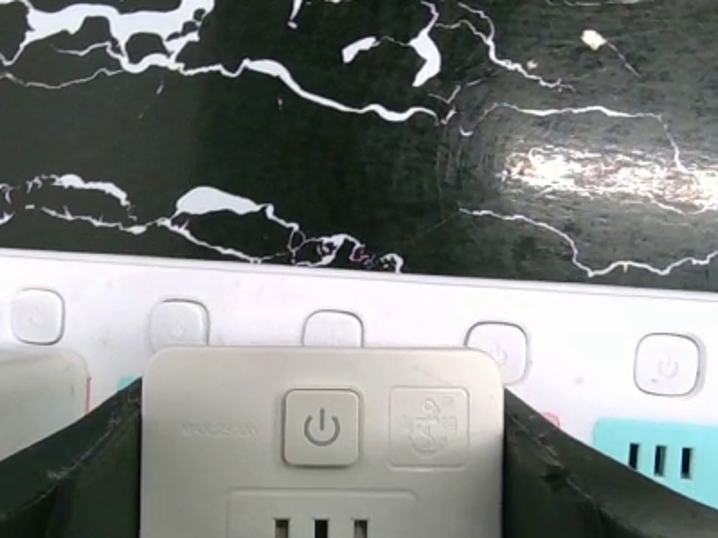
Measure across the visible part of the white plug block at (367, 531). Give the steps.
Physical span ≈ 5.8 cm
Opposite edges: (140, 528), (498, 533)
Span in pixels = sqrt((498 - 140)^2 + (533 - 528)^2) = 358 px
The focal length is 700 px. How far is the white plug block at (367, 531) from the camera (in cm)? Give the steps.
Distance from the camera = focal length * physical span / span in pixels = 700 * 5.8 / 358 = 11.3 cm
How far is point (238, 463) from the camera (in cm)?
11.5
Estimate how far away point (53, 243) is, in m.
0.225
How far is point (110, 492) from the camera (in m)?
0.100
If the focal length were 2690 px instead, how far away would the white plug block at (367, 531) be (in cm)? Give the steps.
Distance from the camera = focal length * physical span / span in pixels = 2690 * 5.8 / 358 = 43.6 cm
